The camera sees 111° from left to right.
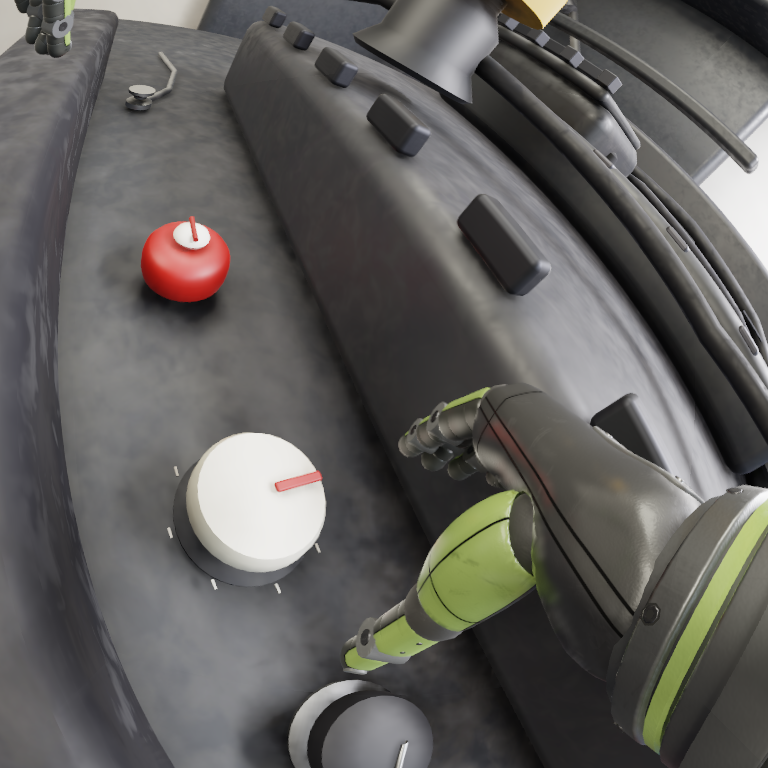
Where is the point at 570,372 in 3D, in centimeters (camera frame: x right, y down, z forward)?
(14.6, -0.9, 28.8)

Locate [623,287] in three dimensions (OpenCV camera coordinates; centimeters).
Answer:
(45.4, -18.3, 64.1)

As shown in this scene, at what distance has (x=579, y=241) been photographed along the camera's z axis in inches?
25.79

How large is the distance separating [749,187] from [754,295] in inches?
51.71

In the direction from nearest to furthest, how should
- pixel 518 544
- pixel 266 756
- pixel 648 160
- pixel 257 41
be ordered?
pixel 518 544 < pixel 266 756 < pixel 257 41 < pixel 648 160

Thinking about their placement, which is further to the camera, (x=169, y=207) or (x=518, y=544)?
(x=169, y=207)

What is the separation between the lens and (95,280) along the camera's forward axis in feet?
1.127

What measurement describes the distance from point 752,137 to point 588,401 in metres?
2.676

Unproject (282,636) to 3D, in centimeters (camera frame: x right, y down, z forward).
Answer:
(-8.3, 20.7, 27.2)

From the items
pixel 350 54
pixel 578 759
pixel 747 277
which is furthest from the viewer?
pixel 747 277

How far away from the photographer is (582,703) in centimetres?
23.9

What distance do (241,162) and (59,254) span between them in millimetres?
431

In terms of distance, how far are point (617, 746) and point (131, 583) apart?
44.3 cm

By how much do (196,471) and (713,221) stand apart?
157.9 cm

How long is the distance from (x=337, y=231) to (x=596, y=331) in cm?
30.9

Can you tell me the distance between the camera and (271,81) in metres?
0.522

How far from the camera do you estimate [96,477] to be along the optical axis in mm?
259

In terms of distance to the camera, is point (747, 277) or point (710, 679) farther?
point (747, 277)

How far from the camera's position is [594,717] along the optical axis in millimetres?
229

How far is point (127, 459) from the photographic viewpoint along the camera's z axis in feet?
0.926

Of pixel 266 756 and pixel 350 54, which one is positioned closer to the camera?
pixel 266 756

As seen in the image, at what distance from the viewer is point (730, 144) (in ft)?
2.833

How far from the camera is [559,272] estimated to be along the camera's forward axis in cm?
43.1
